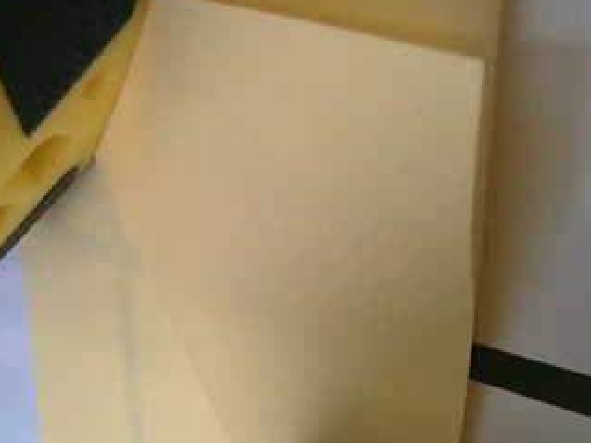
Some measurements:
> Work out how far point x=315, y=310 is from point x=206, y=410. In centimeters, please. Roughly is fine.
That's roughly 3 cm.
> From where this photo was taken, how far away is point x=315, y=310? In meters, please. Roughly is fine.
0.09 m from the camera.
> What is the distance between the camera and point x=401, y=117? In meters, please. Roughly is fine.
It's 0.07 m away.
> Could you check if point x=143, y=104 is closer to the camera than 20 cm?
yes
